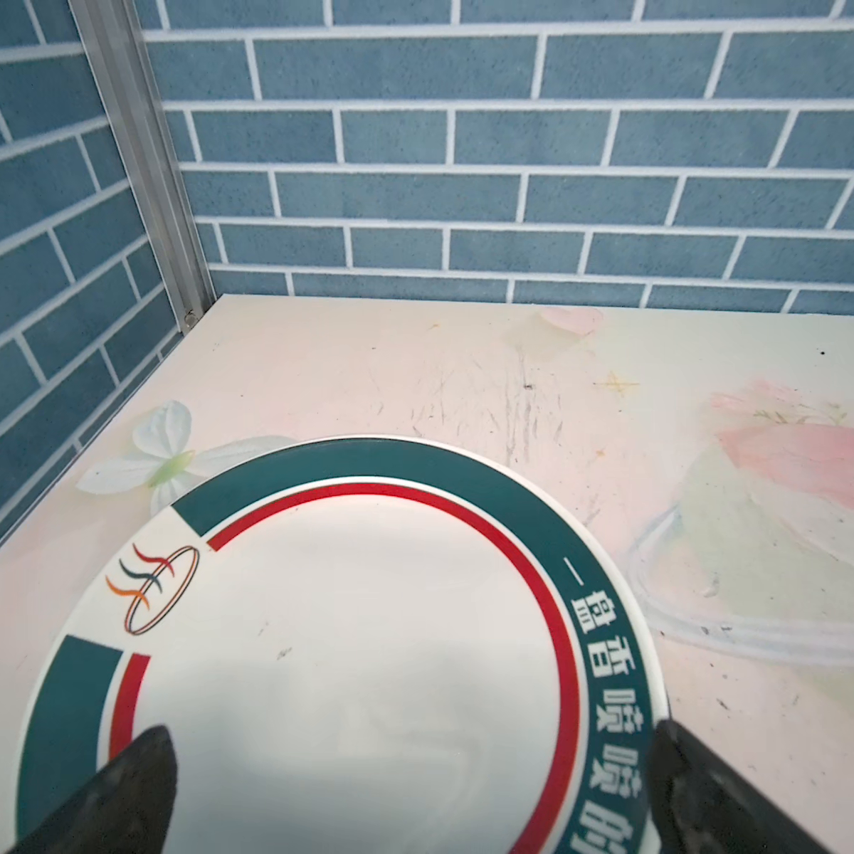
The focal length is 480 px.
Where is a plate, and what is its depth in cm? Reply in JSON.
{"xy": [376, 633], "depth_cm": 16.5}
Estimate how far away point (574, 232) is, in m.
0.410
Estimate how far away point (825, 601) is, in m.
0.206
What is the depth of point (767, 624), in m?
0.199
